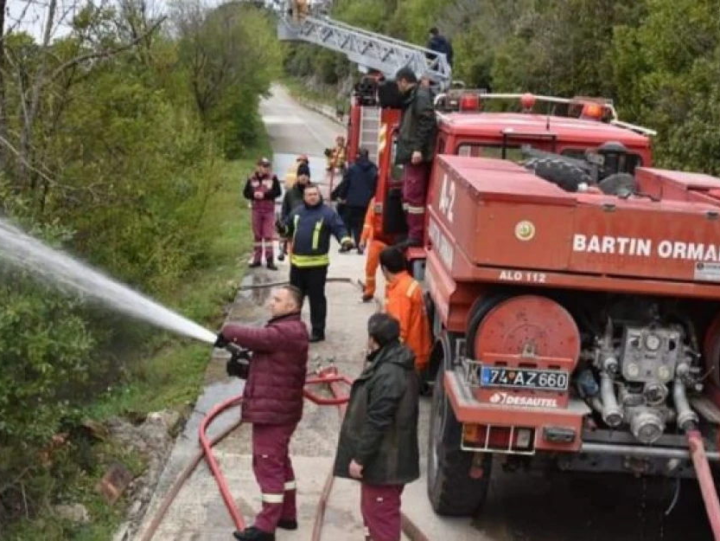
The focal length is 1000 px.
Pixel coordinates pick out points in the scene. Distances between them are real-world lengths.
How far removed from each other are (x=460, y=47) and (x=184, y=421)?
110ft

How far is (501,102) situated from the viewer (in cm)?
2856

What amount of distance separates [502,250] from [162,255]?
7.71 metres

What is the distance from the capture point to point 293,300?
5.83m

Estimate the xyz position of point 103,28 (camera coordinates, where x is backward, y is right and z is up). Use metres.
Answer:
(-10.23, -2.63, 2.47)

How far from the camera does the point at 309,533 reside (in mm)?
6131

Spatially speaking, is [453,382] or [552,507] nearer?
[453,382]

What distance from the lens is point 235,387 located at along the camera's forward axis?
29.5ft

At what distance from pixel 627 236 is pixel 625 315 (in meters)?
0.57

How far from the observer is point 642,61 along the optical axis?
21.1 meters

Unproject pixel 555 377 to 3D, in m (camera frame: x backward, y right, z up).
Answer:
(-5.27, 1.02, -0.56)

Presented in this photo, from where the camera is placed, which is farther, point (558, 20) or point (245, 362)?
point (558, 20)

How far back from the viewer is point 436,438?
649 cm

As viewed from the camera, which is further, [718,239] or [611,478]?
[611,478]

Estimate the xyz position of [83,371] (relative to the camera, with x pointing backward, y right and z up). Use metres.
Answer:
(-6.71, -1.86, -0.68)

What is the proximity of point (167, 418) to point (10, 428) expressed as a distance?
2081 millimetres

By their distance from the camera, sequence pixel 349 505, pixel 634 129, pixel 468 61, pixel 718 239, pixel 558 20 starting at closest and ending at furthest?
pixel 718 239
pixel 349 505
pixel 634 129
pixel 558 20
pixel 468 61

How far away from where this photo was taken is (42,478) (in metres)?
6.34

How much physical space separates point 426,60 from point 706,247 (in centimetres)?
2561

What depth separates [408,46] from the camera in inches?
1343

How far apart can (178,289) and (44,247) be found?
6135 millimetres

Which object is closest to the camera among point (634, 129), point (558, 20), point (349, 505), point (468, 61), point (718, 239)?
point (718, 239)

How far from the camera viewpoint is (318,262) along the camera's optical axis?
9751mm
